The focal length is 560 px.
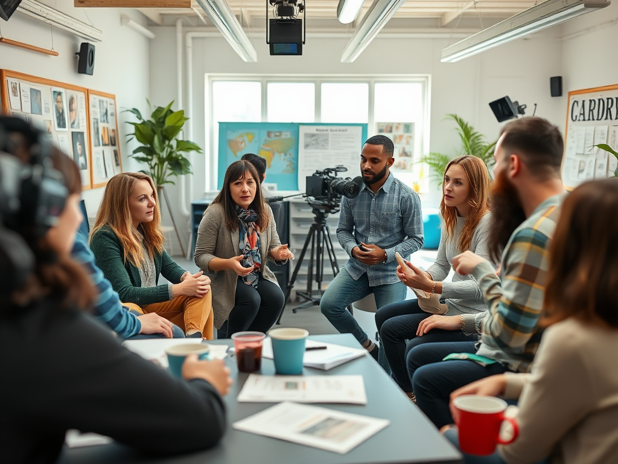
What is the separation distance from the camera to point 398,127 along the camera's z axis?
7535 millimetres

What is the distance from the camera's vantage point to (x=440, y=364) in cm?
186

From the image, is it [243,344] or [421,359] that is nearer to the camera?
[243,344]

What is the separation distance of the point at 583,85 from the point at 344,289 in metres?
5.00

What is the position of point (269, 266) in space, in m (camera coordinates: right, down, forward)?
(-0.36, 0.31, 5.06)

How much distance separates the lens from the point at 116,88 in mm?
6078

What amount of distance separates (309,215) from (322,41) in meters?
2.81

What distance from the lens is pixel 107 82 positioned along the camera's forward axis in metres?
5.82

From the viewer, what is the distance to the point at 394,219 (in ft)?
10.8

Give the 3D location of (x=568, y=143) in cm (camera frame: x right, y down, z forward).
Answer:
(318, -109, 688)

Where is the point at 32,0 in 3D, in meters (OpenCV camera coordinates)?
(-1.92, -1.61, 3.88)

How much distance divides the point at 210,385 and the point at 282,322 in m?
3.40

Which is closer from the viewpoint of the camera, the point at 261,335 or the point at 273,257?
the point at 261,335

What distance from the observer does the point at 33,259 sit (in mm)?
770

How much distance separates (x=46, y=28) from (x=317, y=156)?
11.3 ft

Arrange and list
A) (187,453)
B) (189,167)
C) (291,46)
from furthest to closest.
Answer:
(189,167), (291,46), (187,453)

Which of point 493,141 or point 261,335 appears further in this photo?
point 493,141

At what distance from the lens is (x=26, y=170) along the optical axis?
0.77 metres

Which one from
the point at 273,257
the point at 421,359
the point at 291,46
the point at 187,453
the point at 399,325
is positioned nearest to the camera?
the point at 187,453

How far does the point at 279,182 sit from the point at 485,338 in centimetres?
546

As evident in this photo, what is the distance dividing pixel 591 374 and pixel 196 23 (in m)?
7.10

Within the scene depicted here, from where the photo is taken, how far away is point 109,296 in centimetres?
175

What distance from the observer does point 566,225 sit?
3.50 feet
